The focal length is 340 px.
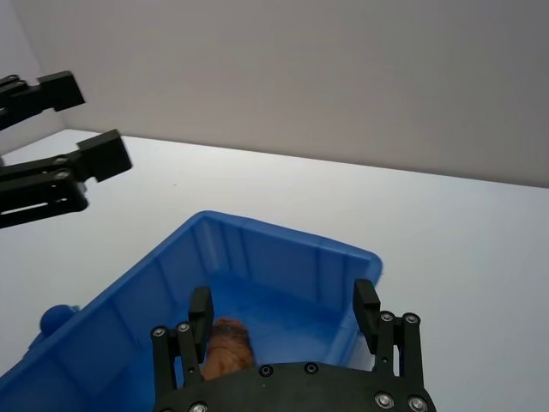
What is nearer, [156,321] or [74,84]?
[74,84]

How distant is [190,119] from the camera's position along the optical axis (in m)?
0.63

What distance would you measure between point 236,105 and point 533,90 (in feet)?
1.35

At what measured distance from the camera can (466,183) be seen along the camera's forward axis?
17.57 inches

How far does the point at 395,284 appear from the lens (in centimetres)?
32.5

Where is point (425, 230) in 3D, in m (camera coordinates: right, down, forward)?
(0.173, 0.027, 0.383)

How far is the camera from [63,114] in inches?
30.31

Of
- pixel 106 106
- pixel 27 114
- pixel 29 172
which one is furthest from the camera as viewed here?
pixel 106 106

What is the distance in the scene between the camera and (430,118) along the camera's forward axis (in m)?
0.45

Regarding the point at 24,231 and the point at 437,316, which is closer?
the point at 437,316

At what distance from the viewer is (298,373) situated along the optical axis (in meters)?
0.11

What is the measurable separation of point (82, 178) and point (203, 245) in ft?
0.62

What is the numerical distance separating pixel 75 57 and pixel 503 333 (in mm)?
798

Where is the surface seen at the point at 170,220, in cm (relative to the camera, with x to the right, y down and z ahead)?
(-13.9, 1.8, 45.5)

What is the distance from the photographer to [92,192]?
53.3cm

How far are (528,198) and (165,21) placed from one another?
1.890 ft

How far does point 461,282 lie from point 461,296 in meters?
0.02

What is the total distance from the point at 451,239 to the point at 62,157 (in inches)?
14.43

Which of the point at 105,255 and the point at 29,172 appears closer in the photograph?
the point at 29,172

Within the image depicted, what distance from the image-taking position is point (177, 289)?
309 mm

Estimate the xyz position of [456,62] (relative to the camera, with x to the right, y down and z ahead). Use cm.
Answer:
(22.1, -17.4, 40.3)

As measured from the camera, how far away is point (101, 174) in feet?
0.52

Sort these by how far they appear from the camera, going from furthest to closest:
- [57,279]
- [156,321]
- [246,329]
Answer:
1. [57,279]
2. [156,321]
3. [246,329]
